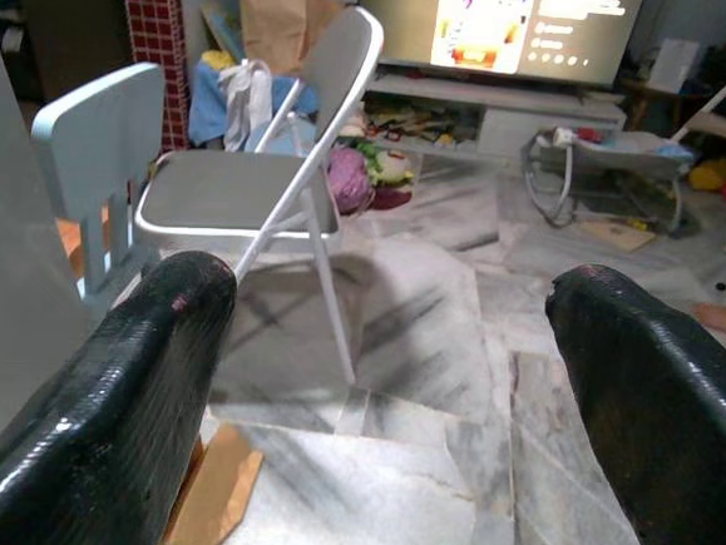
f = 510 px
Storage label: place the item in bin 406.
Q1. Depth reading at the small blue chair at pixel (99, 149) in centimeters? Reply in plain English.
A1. From the look of it, the small blue chair at pixel (99, 149) is 76.2 centimeters from the camera.

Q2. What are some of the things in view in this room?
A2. Chairs, a screen, a low cabinet, paper bag, cloths

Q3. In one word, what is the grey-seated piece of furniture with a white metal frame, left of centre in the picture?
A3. Chair

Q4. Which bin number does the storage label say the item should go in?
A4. Bin 406

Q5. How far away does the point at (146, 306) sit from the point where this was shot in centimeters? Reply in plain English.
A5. The range from the camera to the point at (146, 306) is 7.5 centimeters.

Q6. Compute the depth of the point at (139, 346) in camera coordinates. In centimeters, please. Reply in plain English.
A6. The estimated depth of the point at (139, 346) from the camera is 6.6 centimeters.

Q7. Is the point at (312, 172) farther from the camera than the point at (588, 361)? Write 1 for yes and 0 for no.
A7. 1

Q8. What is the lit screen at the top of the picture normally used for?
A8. It is used for watching shows, videos and other content.

